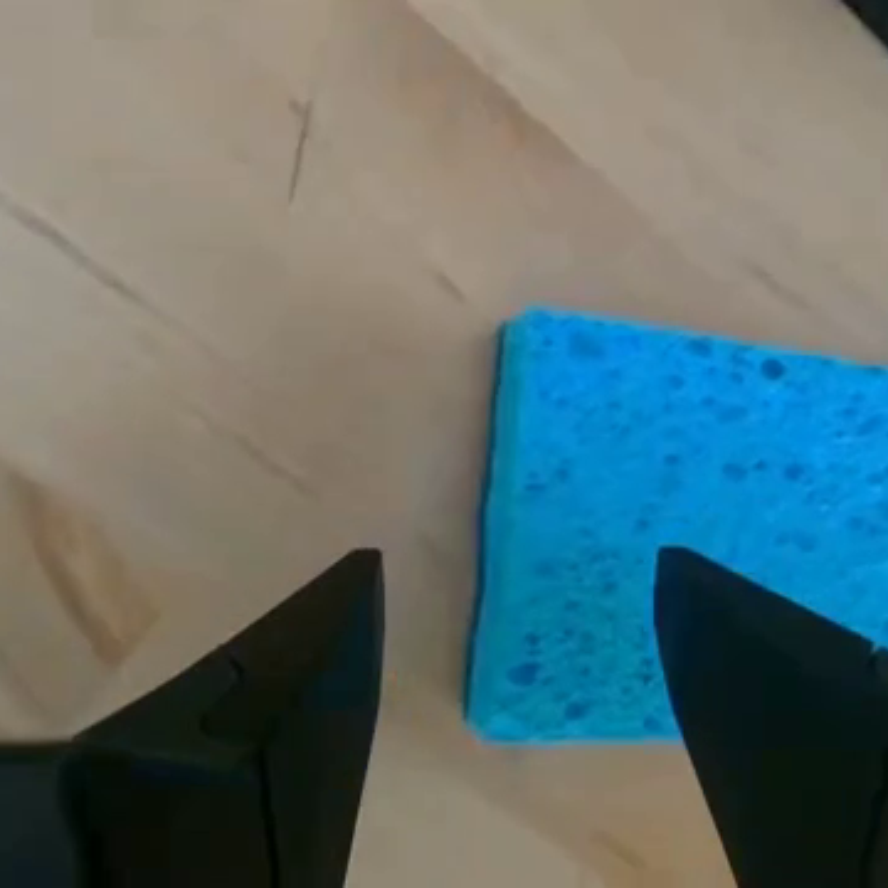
tip-to-blue sponge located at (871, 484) offset - 2 in to the right; 0 in up; 1 in forward.
